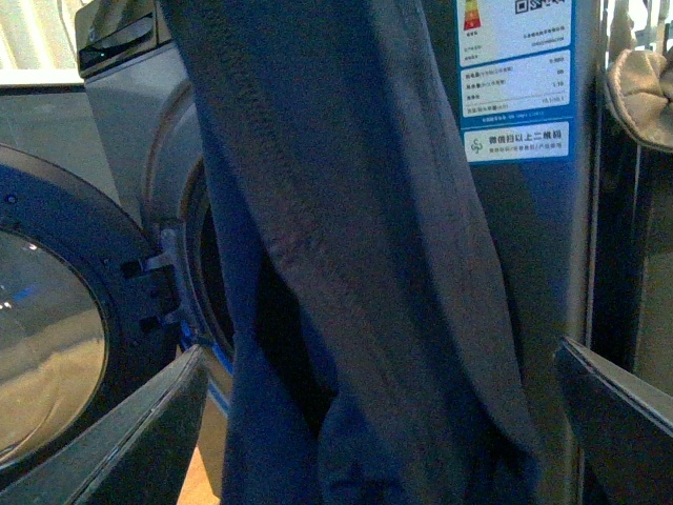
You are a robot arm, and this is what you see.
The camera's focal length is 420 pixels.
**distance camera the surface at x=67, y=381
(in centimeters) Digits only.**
52.8

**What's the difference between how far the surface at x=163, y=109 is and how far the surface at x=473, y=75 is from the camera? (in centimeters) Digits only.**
21.2

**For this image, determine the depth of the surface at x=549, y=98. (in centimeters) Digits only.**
23.3

